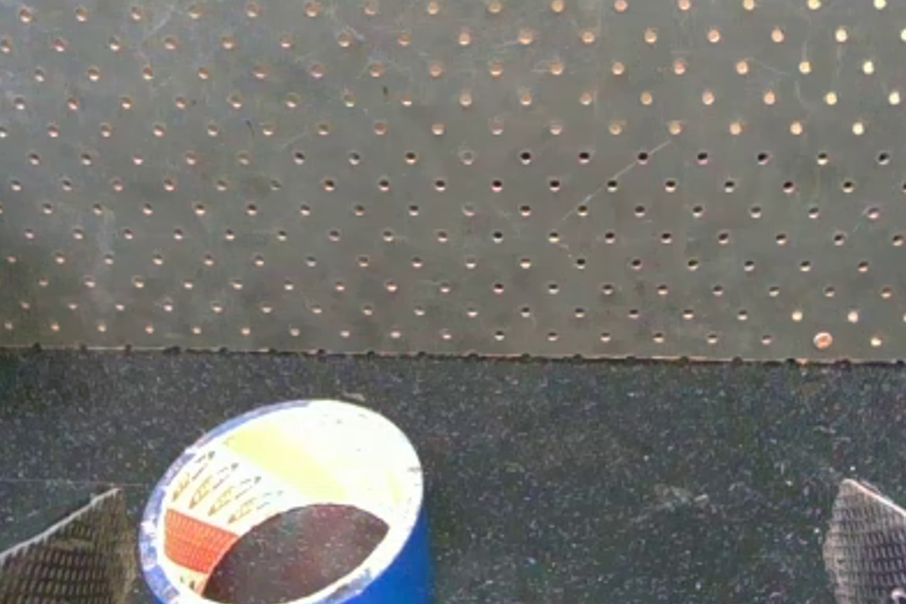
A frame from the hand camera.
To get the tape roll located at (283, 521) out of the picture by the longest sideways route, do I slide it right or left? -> Right
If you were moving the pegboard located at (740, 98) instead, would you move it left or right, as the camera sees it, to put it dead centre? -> Left
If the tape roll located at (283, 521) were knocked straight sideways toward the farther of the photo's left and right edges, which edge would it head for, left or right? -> Right
